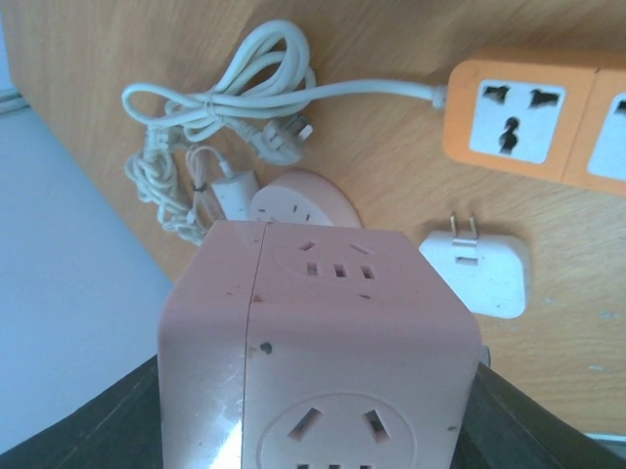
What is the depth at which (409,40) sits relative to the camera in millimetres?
207

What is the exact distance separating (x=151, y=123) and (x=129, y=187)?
0.267 m

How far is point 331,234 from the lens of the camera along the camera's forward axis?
10.9cm

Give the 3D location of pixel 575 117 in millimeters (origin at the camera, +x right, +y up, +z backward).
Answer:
(107, 46, -153)

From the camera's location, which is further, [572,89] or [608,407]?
[608,407]

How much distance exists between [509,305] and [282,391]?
0.213m

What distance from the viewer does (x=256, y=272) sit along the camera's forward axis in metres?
0.082

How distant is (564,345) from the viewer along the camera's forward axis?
0.809 feet

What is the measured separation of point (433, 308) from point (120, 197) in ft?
1.992

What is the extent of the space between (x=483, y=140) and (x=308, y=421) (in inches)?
6.20

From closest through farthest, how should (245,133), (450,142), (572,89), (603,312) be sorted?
1. (572,89)
2. (450,142)
3. (603,312)
4. (245,133)

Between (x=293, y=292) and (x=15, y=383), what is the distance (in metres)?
0.662

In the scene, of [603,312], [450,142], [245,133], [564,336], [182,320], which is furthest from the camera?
[245,133]

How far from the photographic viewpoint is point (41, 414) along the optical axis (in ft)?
1.797

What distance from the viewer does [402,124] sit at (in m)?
0.236

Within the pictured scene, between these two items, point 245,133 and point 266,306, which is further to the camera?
point 245,133

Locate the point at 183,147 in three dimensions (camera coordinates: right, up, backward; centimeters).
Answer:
(-12.4, 8.3, -37.4)

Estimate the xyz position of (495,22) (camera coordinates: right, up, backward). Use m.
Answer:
(0.087, 0.098, -0.179)

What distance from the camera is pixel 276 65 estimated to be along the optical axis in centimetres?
26.8

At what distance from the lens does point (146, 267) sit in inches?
26.98

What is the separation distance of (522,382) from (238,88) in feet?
0.995

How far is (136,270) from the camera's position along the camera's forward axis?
0.676 m
